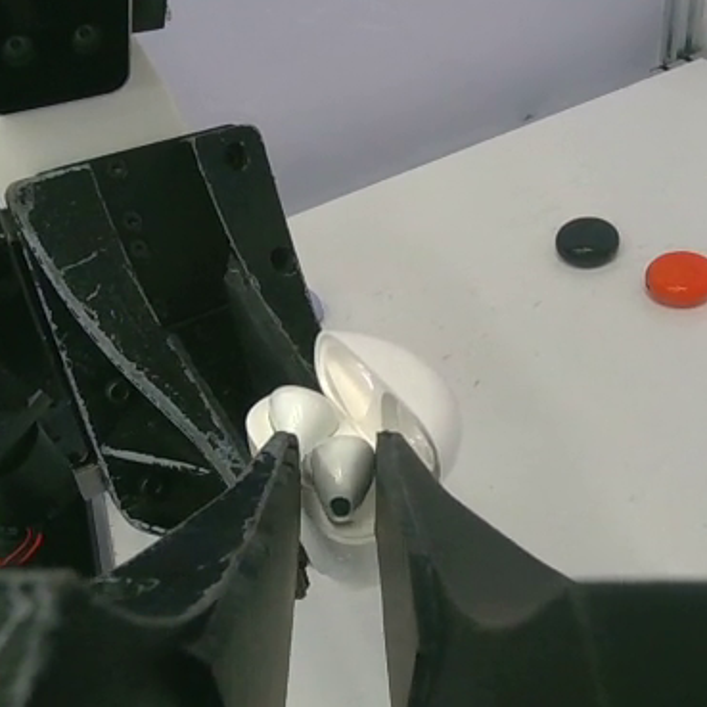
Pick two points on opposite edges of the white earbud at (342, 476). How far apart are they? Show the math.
True span: about 1.7 cm
Edge pixels: (342, 437), (342, 522)
Span in the image = 522 - 437 = 85 px
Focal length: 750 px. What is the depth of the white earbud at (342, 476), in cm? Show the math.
Depth = focal length * true span / span in the image = 750 * 1.7 / 85 = 15.0 cm
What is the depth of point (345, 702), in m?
0.39
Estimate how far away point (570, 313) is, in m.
0.56
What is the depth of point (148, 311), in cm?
18.8
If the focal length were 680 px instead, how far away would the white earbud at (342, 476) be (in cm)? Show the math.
Depth = focal length * true span / span in the image = 680 * 1.7 / 85 = 13.6 cm
